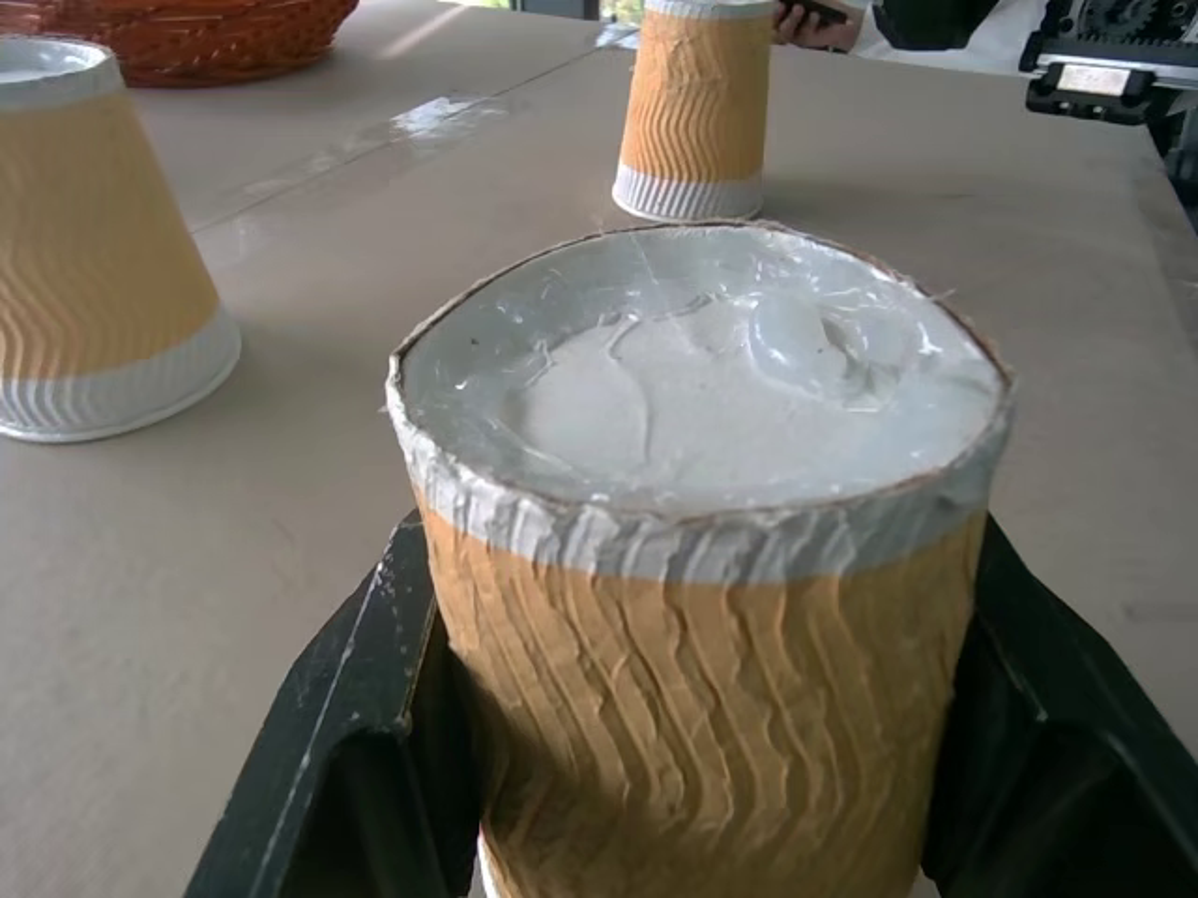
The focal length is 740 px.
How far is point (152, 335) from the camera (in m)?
0.196
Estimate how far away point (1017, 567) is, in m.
0.071
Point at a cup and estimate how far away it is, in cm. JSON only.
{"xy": [118, 337], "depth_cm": 18.8}
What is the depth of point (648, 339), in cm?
7.0
